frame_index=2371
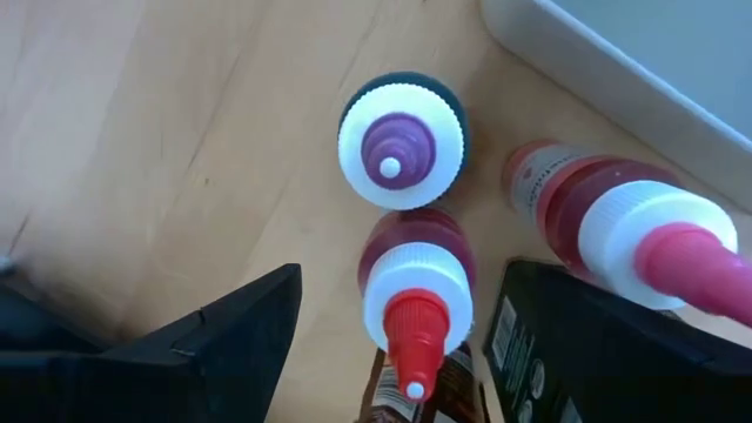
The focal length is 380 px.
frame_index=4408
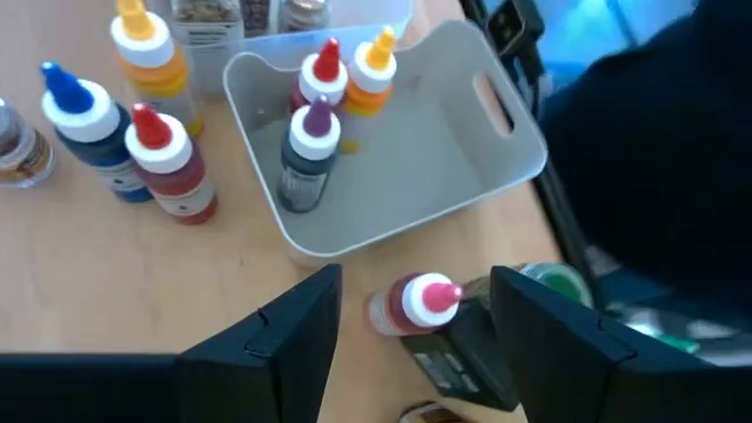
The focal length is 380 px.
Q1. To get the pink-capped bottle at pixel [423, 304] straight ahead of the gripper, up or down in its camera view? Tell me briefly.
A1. Down.

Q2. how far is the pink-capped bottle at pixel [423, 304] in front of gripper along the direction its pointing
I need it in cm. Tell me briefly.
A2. Still 7.3 cm.

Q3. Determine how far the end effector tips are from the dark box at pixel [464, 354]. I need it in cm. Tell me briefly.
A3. Around 12.0 cm to the dark box at pixel [464, 354].

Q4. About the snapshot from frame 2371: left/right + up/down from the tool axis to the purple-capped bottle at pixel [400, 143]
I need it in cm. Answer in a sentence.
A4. That's 0.6 cm left and 4.3 cm up.

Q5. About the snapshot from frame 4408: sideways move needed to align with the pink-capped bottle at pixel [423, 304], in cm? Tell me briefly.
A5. About 1.2 cm right.

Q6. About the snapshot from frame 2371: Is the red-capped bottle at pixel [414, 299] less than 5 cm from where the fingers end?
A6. Yep

